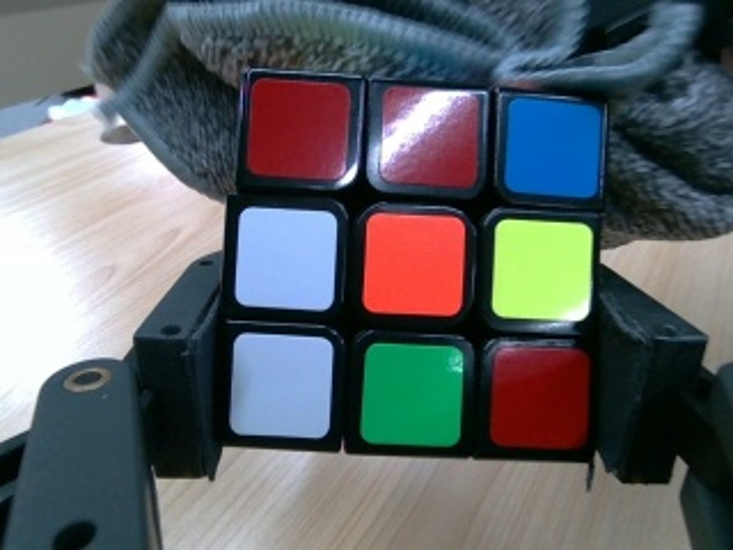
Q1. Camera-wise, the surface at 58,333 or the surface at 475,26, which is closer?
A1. The surface at 58,333 and the surface at 475,26 differ in depth, and the closer of them is the surface at 475,26.

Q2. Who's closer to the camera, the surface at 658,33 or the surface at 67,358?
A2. Depth-wise, of the surface at 658,33 and the surface at 67,358, the nearer is the surface at 658,33.

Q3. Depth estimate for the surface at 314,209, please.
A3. The surface at 314,209 sits 3.2 inches from the camera.

